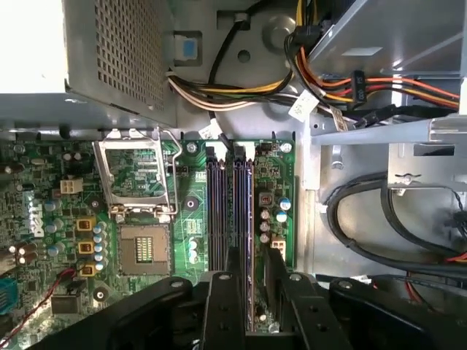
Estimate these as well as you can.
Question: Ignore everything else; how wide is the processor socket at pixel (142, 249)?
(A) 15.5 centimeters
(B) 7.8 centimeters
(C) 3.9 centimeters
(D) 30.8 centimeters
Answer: C

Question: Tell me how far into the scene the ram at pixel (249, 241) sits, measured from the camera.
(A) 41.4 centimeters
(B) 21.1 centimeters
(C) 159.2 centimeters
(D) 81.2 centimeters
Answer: B

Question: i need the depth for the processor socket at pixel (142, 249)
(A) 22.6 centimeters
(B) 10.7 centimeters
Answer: A

